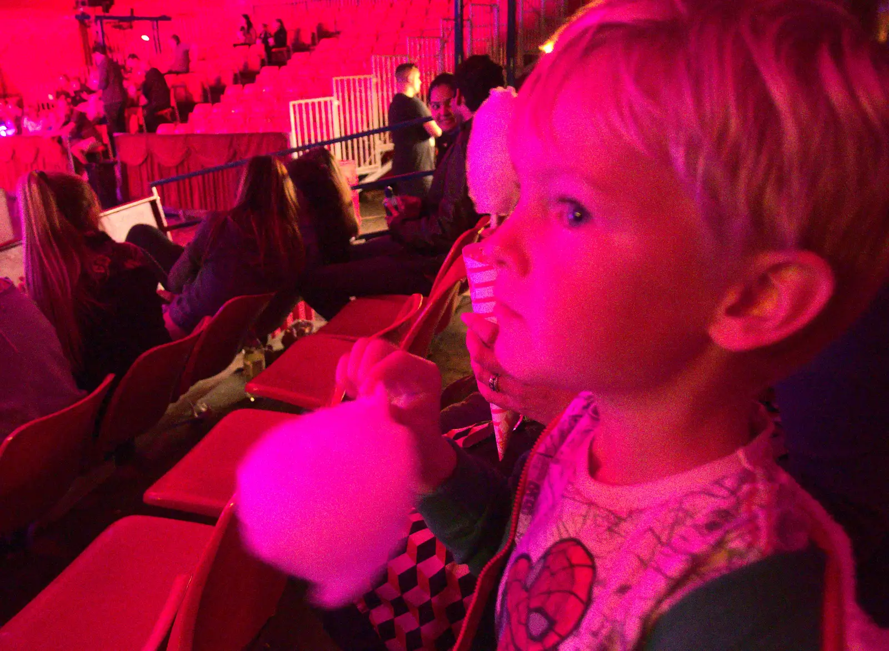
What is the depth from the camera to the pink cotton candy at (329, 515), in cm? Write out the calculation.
Opposite edges: (333, 406), (331, 607)
Actual size parallel to the image plane ≈ 18.6 cm
Apparent size = √((333 - 331)² + (607 - 406)²) = 201 px
Focal length ≈ 580 px
Depth = focal length × actual size / apparent size = 580 × 18.6 / 201 = 53.7 cm
